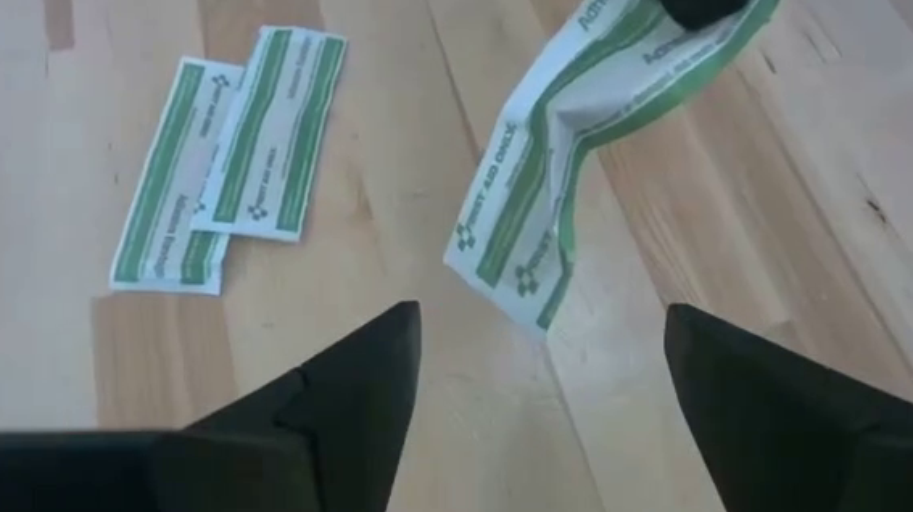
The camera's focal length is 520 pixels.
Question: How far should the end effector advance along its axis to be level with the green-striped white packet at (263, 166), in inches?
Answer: 3.4

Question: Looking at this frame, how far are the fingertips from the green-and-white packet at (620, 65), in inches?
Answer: 2.1

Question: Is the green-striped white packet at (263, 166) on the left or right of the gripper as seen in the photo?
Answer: left

